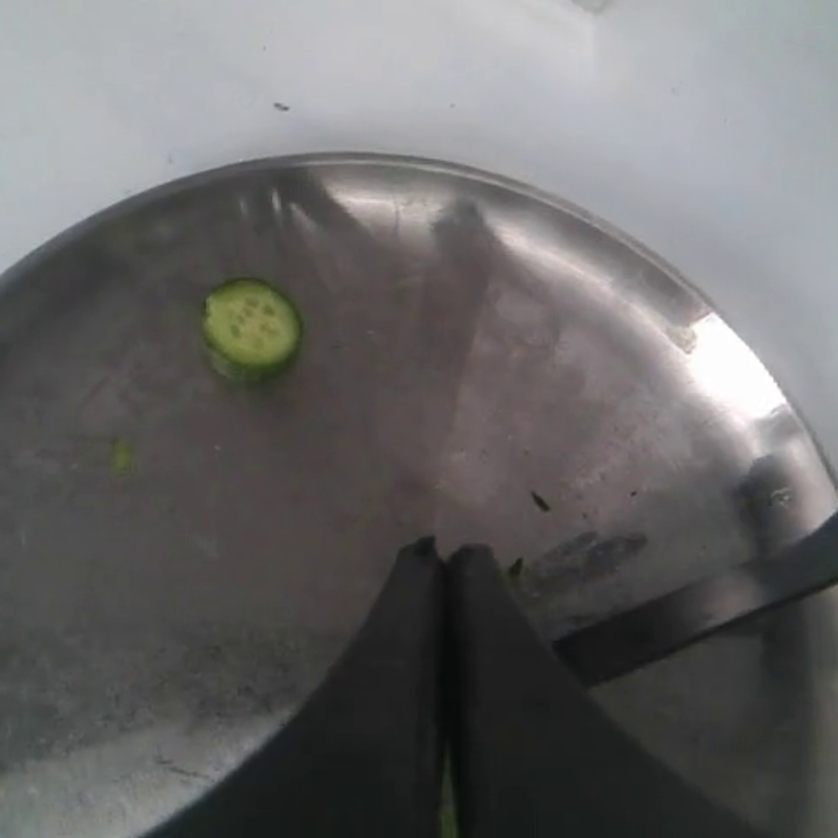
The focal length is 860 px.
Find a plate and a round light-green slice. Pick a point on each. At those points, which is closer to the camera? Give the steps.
Plate: at (613, 350), depth ≈ 26.3 cm
Round light-green slice: at (250, 330), depth ≈ 22.3 cm
Compare the depths: 22.3 < 26.3
Closer to the camera: round light-green slice
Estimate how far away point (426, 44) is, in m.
0.284
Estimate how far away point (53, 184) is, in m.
0.233
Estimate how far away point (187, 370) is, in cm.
22.7
